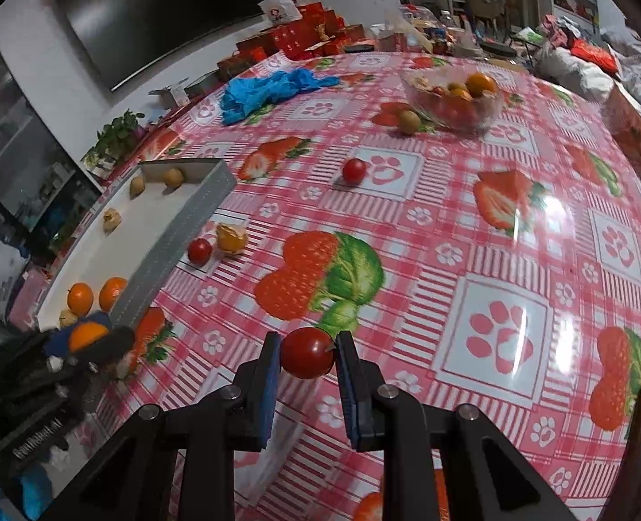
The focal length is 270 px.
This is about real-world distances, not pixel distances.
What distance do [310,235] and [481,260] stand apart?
130 mm

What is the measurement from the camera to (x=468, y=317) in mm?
145

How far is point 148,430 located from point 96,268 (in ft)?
1.087

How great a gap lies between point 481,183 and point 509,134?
11.4 centimetres

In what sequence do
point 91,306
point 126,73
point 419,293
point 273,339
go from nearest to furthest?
point 273,339
point 419,293
point 91,306
point 126,73

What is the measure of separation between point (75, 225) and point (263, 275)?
1.588 metres

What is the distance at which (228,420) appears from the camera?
0.065 meters

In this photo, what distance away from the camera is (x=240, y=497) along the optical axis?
110mm

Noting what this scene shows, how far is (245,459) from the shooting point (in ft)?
0.411

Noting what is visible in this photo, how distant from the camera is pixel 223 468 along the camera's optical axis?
0.045m

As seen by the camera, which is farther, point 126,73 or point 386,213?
point 126,73

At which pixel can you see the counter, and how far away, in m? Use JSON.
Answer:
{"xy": [469, 218], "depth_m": 0.186}

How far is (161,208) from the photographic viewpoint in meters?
0.292

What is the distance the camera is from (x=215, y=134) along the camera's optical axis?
0.390 metres

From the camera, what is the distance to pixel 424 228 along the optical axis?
0.190 metres

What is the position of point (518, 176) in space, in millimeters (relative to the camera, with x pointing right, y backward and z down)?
(186, -198, -81)

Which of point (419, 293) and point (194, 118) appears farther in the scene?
point (194, 118)

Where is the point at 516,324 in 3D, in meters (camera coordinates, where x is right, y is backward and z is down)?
(0.122, -0.133, 0.038)

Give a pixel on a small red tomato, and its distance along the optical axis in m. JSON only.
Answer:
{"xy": [308, 353], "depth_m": 0.108}
